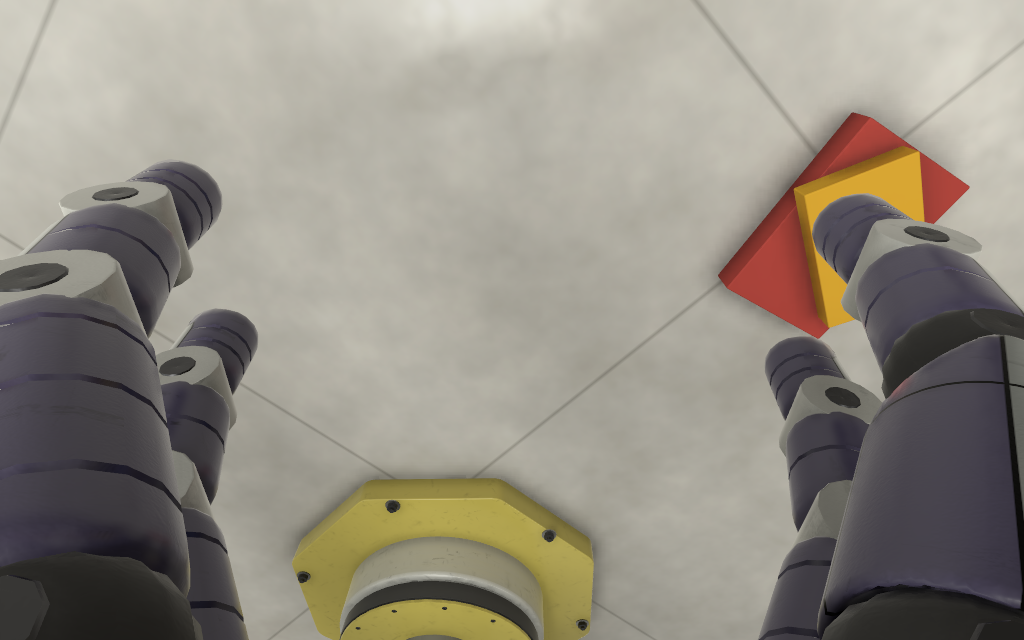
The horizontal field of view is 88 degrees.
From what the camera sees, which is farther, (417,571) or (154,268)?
(417,571)

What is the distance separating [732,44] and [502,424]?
608 millimetres

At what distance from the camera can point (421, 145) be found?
2.107 ft

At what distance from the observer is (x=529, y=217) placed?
0.685 m

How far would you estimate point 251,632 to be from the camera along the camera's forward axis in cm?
118.0

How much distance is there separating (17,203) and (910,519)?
95.3 centimetres

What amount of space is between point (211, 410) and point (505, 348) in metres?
0.626

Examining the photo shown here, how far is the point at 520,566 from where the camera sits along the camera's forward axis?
955 millimetres

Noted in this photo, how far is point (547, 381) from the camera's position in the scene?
0.815 metres

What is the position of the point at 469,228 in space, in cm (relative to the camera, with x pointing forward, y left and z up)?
(69.4, 5.6, 12.0)

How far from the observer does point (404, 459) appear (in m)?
0.905

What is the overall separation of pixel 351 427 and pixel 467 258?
1.201 ft

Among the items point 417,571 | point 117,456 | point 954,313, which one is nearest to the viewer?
point 117,456

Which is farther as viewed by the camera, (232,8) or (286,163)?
(286,163)

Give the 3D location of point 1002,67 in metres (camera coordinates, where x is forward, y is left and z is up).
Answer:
(0.586, -0.545, 0.280)

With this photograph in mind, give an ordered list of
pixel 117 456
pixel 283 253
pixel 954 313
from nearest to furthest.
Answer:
pixel 117 456
pixel 954 313
pixel 283 253

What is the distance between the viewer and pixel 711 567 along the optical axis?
1031 mm

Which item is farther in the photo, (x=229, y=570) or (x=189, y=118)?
(x=189, y=118)

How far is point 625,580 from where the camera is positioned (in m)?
1.057

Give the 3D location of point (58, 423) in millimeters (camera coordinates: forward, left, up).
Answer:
(69, 59, -13)

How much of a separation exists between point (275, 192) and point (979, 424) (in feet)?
2.385

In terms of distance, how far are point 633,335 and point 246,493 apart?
74.3 cm

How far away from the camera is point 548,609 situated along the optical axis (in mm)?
1034
